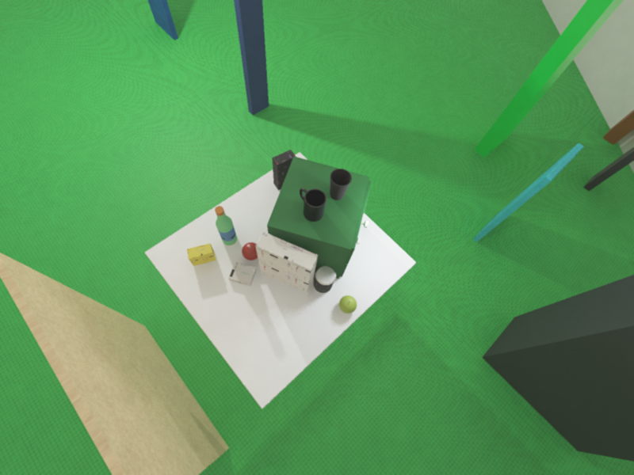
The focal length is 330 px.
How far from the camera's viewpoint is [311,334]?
120.4 cm

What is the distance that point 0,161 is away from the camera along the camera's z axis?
2.124 m

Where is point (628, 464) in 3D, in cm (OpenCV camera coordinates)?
(155.9, 113.5, 166.2)

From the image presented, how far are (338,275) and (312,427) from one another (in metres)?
0.866

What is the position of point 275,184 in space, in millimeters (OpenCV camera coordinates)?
(-181, -233, 1450)

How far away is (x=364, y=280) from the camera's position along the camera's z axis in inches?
51.56

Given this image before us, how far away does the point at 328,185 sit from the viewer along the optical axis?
3.755 ft

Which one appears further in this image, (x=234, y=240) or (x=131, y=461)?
(x=234, y=240)

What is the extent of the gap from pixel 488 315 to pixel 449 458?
2.580 feet

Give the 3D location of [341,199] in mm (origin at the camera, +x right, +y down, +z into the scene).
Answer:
(82, -127, 1124)

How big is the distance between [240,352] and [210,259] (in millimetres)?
366

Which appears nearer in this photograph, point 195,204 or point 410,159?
point 195,204

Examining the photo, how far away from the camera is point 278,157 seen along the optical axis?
4.313 feet

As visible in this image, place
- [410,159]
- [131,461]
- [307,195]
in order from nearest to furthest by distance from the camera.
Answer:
[131,461] → [307,195] → [410,159]

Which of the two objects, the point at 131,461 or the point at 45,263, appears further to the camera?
the point at 45,263

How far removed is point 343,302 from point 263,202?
21.79 inches

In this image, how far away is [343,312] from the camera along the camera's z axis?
4.006 feet

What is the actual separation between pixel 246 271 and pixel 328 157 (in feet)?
4.390

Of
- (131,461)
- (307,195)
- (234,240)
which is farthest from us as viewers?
(234,240)

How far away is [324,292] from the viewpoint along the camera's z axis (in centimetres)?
126.3

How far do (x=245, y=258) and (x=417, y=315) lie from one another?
3.671ft

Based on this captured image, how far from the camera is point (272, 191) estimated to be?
4.769ft

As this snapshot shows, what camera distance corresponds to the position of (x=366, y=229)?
1.409 metres
